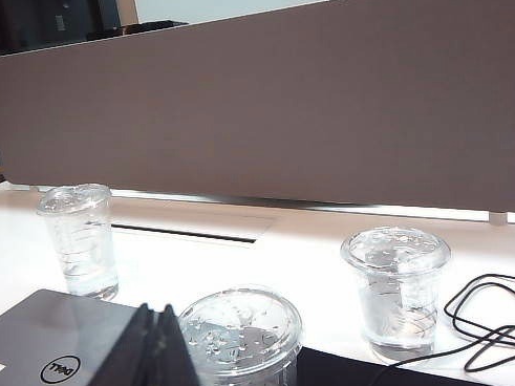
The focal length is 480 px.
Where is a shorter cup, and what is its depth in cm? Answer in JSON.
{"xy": [395, 287], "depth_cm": 41.4}
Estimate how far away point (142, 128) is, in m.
0.951
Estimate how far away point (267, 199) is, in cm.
89.8
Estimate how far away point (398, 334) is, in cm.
43.3
